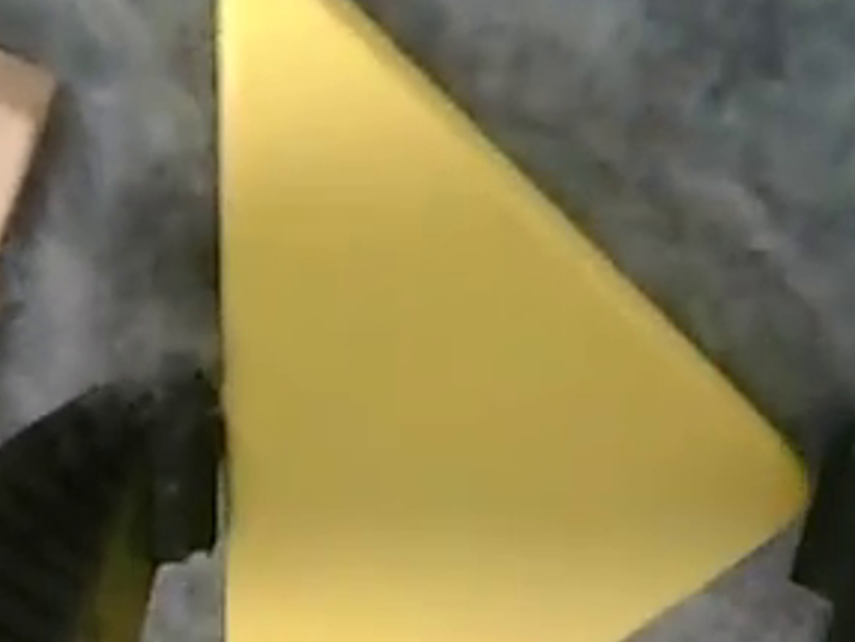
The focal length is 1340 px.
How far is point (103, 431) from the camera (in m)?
0.11
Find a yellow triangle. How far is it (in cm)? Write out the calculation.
Position in the image: (494, 467)
Edge pixels: (226, 395), (731, 390)
Span in pixels = √((731 − 226)² + (395 − 390)²) = 505 px
Actual span ≈ 4.0 cm
Distance = focal length × actual span ÷ span in pixels = 1340 × 4.0 ÷ 505 = 10.6 cm
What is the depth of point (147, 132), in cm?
10.4
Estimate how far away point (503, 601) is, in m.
0.11
